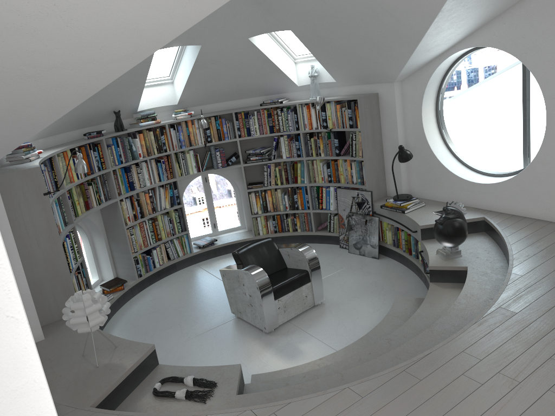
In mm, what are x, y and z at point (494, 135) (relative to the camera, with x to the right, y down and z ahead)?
(10558, -2818, 23368)

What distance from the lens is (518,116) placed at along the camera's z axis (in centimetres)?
2266

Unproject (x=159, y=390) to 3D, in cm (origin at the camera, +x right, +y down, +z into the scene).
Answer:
(-82, 138, 336)

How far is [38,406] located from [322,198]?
551 cm

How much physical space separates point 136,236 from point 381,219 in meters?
3.17

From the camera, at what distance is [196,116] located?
21.5ft

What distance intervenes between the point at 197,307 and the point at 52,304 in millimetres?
1780

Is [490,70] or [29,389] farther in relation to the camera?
[490,70]

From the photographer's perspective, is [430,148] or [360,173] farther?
[360,173]

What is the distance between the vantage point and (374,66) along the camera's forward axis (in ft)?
18.1

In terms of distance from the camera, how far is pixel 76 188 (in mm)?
5373

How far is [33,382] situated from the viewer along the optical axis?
4.78ft

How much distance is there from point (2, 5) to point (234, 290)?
12.0ft

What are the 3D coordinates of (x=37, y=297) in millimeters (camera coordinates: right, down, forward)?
(-2064, 896, 4134)

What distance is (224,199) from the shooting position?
112 ft

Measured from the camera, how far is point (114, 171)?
5995mm

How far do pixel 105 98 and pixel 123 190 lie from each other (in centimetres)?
118

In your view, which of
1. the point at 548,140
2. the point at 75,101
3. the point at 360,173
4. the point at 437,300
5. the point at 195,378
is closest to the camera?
the point at 75,101

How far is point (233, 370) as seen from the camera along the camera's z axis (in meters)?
3.46

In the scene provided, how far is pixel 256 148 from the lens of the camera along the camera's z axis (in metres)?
7.02

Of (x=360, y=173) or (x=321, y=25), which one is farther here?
(x=360, y=173)

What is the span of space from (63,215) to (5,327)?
387 cm

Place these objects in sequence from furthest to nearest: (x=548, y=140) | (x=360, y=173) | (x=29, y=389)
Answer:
(x=360, y=173) > (x=548, y=140) > (x=29, y=389)
